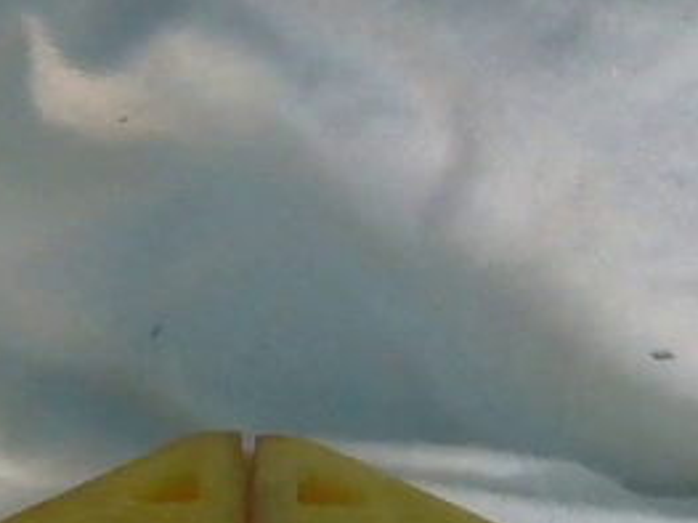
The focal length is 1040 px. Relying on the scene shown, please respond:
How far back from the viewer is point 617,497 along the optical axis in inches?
6.75

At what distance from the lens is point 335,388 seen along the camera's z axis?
15.3 cm

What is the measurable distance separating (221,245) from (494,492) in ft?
0.186

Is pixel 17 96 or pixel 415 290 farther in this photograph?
pixel 415 290

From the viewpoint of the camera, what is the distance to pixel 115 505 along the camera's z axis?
0.078 m

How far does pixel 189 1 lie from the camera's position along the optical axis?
134 millimetres

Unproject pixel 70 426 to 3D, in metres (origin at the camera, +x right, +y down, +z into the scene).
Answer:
(-0.037, 0.022, 0.137)

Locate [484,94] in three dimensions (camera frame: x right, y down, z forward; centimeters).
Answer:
(1.9, -2.4, 14.9)

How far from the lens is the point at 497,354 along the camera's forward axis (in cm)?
16.1

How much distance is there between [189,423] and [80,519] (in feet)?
0.229

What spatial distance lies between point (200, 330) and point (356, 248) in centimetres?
2.5

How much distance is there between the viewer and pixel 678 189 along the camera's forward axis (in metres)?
0.164

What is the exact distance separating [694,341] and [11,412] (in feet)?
0.340

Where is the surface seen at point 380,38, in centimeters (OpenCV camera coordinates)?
(0.4, -3.1, 14.3)

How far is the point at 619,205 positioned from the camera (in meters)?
0.160

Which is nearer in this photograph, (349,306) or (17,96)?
(17,96)

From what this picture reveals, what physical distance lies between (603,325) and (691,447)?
2.7 cm

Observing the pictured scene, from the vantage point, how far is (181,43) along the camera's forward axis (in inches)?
5.26

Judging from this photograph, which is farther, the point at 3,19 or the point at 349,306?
the point at 349,306

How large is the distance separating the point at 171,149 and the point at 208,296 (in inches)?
0.83

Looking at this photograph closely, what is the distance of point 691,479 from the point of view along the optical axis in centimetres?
17.7
